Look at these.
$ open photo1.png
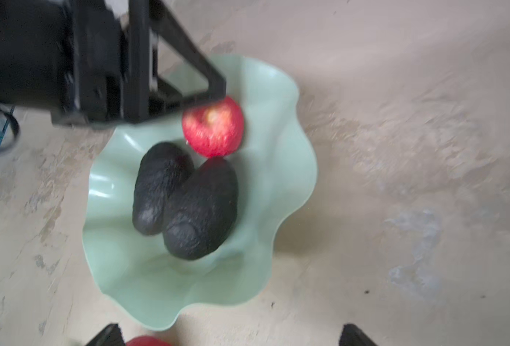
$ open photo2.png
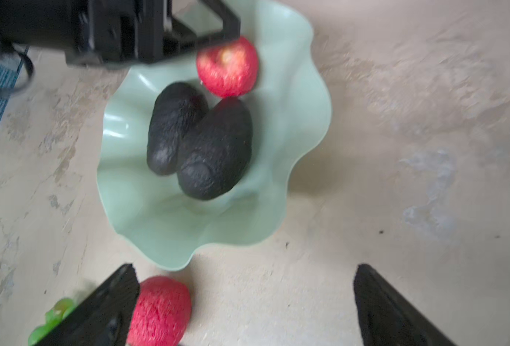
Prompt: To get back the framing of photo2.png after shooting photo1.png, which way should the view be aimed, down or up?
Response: Down

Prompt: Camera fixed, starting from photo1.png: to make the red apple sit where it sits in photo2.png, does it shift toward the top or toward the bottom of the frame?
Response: Toward the top

